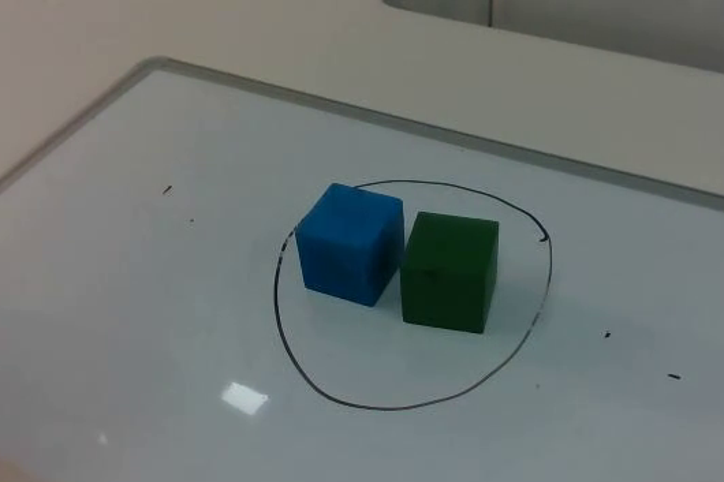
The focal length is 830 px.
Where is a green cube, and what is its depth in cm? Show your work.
Location: (450, 271)
Edge pixels: (440, 328), (456, 216)
Apparent size = √((456 - 440)² + (328 - 216)²) = 113 px
Actual size ≈ 6.8 cm
Distance = focal length × actual size / apparent size = 830 × 6.8 / 113 = 49.9 cm
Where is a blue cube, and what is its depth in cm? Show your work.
Location: (349, 245)
Edge pixels: (333, 297), (364, 190)
Apparent size = √((364 - 333)² + (297 - 190)²) = 111 px
Actual size ≈ 6.9 cm
Distance = focal length × actual size / apparent size = 830 × 6.9 / 111 = 51.6 cm
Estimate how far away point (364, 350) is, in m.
0.500
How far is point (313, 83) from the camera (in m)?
0.704
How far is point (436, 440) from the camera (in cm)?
45.4
